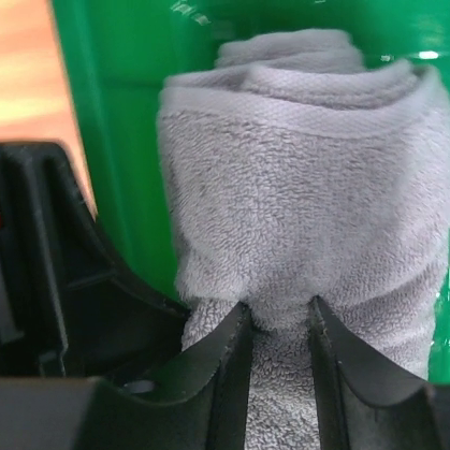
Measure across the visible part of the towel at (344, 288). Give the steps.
Actual size ≈ 9.2 cm
Edge pixels: (178, 288), (437, 288)
Size in pixels = 437 − 178 = 259 px
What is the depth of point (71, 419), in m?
0.032
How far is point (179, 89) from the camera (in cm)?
13.1
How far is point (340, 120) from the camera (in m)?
0.129
